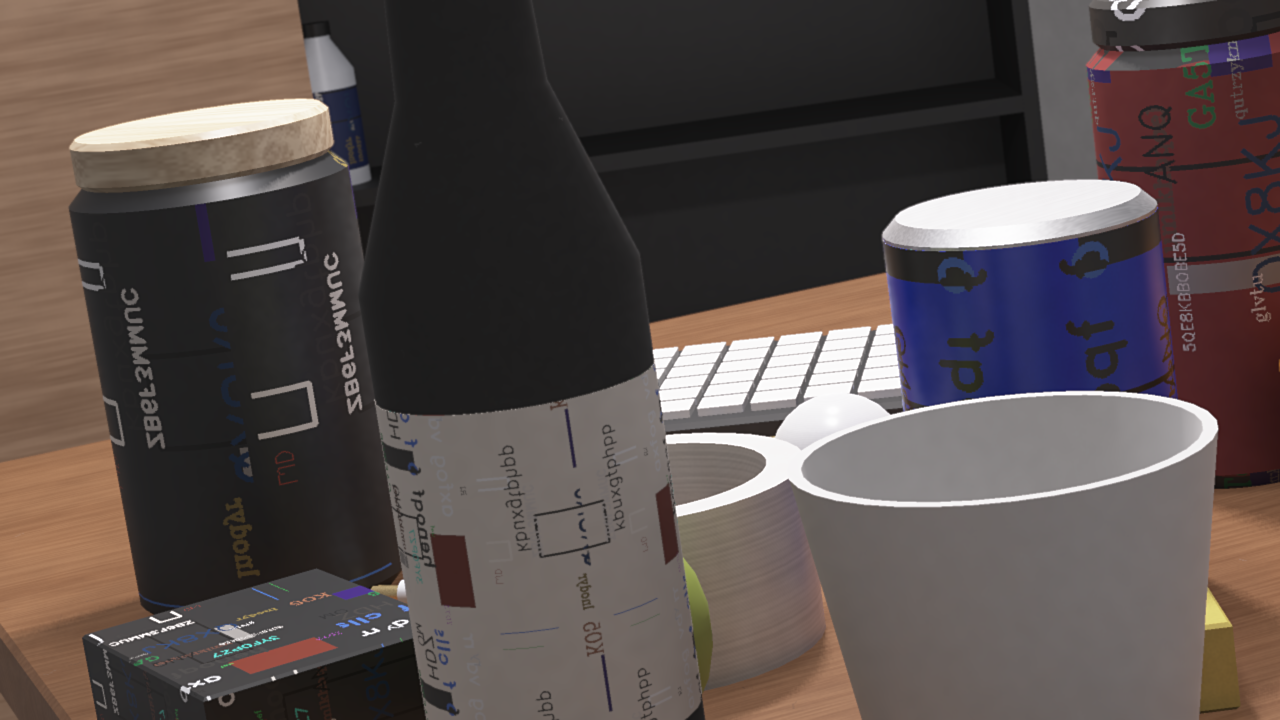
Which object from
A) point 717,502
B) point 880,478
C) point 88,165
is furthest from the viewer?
point 88,165

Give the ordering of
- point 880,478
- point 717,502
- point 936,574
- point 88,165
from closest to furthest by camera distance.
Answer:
point 936,574, point 880,478, point 717,502, point 88,165

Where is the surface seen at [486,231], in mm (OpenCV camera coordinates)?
(-31, -26, 567)

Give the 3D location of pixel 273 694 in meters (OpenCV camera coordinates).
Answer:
(-0.092, 0.084, 0.707)

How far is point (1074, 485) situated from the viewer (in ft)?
2.094

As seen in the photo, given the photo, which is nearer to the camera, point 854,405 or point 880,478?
point 880,478

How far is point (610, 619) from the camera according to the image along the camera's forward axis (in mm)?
582

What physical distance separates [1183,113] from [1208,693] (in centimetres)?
22.3

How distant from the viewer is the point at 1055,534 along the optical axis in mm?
559

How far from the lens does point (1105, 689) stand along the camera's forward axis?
574 millimetres

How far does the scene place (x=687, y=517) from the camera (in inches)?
28.85

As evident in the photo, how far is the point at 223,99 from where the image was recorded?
1939mm

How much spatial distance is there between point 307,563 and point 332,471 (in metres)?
0.029

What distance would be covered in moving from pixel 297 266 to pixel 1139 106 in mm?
255

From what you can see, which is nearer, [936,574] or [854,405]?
[936,574]

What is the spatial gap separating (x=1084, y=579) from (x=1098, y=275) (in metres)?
0.181

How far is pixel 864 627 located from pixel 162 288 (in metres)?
0.319

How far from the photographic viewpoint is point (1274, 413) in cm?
84.9

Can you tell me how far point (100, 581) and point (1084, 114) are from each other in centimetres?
399.5

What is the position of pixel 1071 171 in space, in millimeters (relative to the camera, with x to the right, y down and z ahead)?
(741, -324, 4841)

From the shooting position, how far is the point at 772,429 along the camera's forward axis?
3.223 ft

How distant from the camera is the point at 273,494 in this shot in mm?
845
